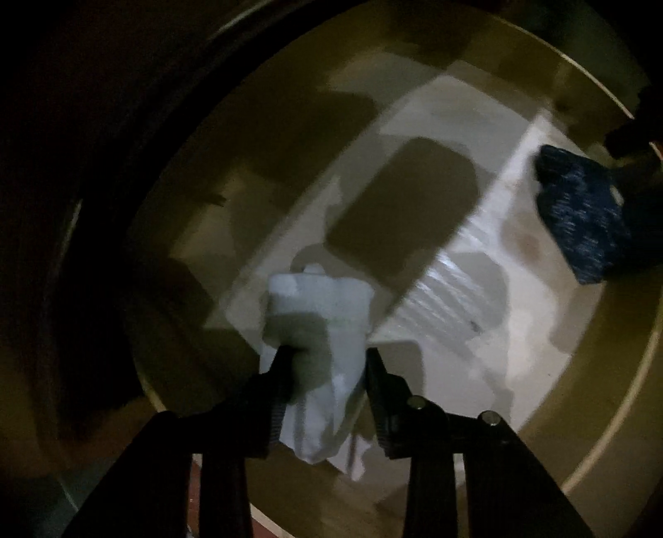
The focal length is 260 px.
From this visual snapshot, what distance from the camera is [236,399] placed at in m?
0.079

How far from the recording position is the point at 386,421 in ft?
0.231

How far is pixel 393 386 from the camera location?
0.089 metres
